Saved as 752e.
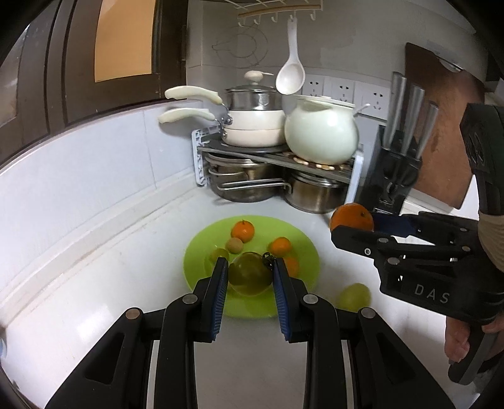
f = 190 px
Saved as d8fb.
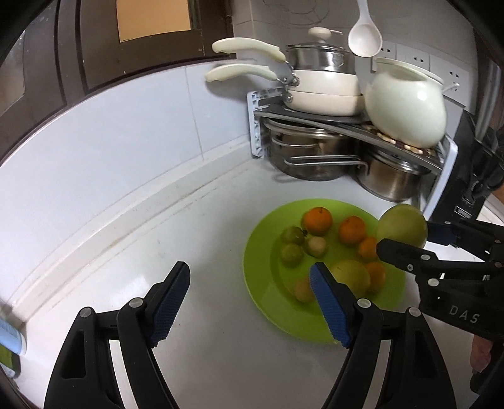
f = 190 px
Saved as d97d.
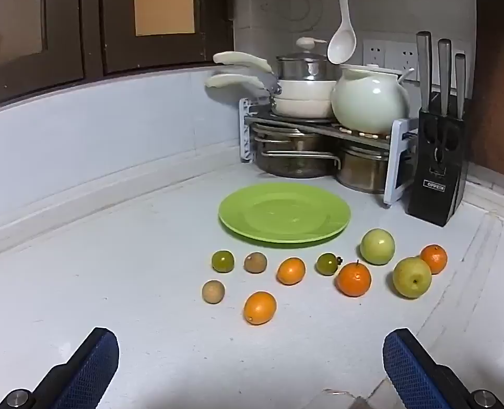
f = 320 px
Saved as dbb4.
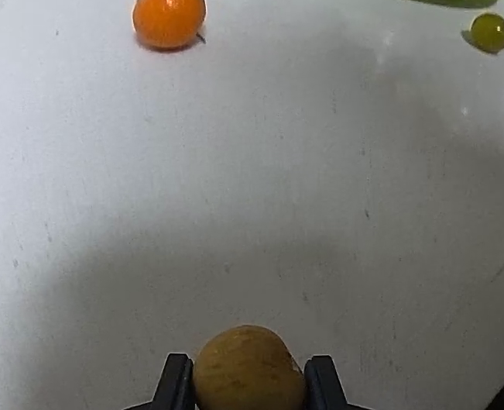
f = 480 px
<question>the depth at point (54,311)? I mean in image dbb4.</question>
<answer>14.7 cm</answer>
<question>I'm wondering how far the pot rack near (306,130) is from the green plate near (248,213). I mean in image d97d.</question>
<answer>22.9 cm</answer>
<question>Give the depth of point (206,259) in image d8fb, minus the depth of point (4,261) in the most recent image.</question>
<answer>10.7 cm</answer>
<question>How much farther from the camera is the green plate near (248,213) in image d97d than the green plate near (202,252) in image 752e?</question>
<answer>23.5 cm</answer>
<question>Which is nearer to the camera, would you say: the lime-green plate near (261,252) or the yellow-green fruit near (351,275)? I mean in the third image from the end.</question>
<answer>The yellow-green fruit</answer>
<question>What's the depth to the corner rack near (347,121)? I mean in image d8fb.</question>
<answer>27.7 cm</answer>
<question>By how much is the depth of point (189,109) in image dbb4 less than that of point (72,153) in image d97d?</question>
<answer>33.0 cm</answer>
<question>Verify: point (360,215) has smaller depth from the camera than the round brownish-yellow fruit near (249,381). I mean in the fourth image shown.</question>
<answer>Nope</answer>
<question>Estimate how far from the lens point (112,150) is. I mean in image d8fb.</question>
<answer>24.4 cm</answer>
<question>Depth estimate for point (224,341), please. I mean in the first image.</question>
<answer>20.6 cm</answer>
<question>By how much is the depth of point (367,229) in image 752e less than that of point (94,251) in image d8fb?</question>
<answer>12.9 cm</answer>
